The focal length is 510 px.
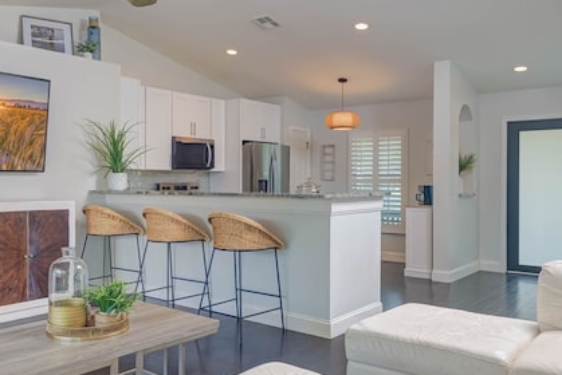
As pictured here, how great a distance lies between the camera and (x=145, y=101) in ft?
19.8

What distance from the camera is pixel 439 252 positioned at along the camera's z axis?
6319 mm

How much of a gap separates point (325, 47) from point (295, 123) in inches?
92.8

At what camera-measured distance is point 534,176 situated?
6772 millimetres

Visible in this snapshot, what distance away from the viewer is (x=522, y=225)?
6863mm

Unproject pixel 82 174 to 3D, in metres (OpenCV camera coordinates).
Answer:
(-2.09, -0.13, 5.19)

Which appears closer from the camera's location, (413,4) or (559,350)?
(559,350)

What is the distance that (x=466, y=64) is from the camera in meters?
6.17

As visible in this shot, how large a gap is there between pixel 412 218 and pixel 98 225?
12.7 feet

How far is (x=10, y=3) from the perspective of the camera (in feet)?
15.5

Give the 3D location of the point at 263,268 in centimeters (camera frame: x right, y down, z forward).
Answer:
(-16, 68, 435)

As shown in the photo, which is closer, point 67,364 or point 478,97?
point 67,364

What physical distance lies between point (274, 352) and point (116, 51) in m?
4.42

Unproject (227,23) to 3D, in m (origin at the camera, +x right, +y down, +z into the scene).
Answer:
(-0.61, -1.87, 5.68)

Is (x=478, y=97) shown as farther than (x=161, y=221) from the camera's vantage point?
Yes

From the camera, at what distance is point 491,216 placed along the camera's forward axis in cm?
703

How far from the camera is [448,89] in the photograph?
6123 millimetres

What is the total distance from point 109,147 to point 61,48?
1170 millimetres

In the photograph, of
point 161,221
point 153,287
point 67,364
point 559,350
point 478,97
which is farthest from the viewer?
point 478,97

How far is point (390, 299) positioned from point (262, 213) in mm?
1868

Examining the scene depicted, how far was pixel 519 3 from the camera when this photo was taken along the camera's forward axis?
15.5ft

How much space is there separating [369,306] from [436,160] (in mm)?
2473

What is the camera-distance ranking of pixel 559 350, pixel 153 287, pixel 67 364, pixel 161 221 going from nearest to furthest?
pixel 67 364 < pixel 559 350 < pixel 161 221 < pixel 153 287
